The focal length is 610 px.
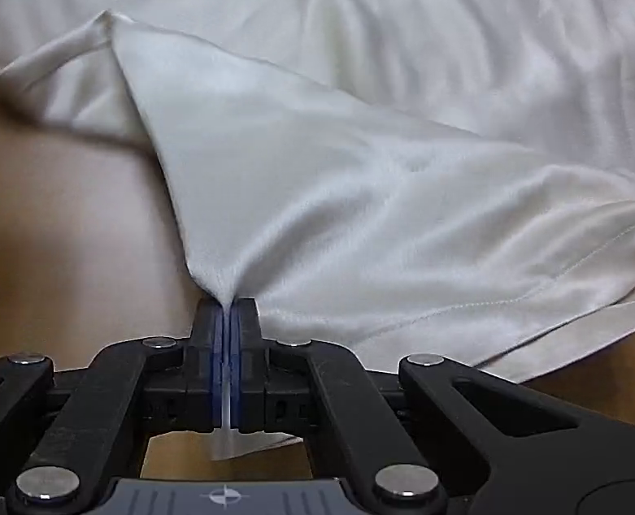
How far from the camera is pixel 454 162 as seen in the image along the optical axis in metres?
0.206

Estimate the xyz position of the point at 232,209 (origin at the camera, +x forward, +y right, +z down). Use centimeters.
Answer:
(18.5, -2.6, -1.4)

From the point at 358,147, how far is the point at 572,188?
0.080 m

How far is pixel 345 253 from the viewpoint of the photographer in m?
0.192

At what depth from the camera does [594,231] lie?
0.640 ft

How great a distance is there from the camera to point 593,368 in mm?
237

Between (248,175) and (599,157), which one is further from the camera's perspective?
(599,157)

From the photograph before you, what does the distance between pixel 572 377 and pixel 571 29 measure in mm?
178

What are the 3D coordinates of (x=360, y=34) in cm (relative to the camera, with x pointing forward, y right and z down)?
(25.7, 2.1, -9.8)

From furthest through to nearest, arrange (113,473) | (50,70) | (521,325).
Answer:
1. (50,70)
2. (521,325)
3. (113,473)

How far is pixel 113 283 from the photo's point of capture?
0.668 ft

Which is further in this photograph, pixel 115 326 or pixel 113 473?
pixel 115 326

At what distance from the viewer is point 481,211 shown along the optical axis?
201 millimetres

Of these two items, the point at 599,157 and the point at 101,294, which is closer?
the point at 101,294

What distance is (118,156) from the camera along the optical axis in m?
0.223

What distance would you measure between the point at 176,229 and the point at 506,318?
0.390ft

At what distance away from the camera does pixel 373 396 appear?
8.8 cm

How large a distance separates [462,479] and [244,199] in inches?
5.09

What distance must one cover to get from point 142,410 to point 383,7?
231mm

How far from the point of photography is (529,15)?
28.6 cm

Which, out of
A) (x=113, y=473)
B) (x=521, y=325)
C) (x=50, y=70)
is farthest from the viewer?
(x=50, y=70)

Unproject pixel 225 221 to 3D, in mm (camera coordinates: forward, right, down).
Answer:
(182, -27, -11)

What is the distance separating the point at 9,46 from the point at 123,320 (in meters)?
0.127
